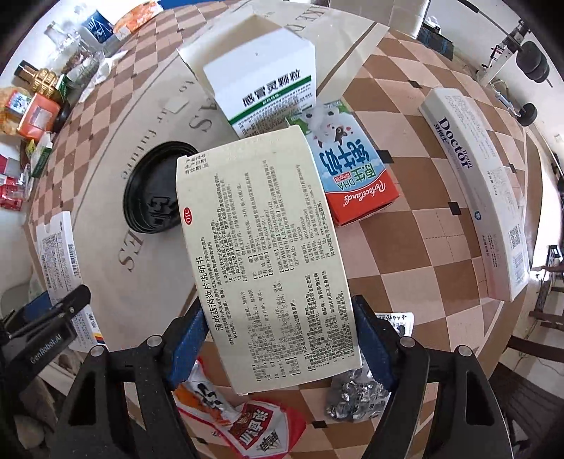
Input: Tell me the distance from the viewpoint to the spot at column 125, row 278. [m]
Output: Maybe 0.176 metres.
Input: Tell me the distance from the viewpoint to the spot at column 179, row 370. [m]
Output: Maybe 0.064 metres.
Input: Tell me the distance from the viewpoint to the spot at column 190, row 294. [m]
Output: Maybe 0.167 metres.
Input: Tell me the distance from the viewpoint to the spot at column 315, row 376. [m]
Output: Maybe 0.098 metres.
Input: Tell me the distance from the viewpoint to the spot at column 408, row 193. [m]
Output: Maybe 0.151 metres.
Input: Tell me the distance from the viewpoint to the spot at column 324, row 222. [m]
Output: Maybe 0.102 metres.
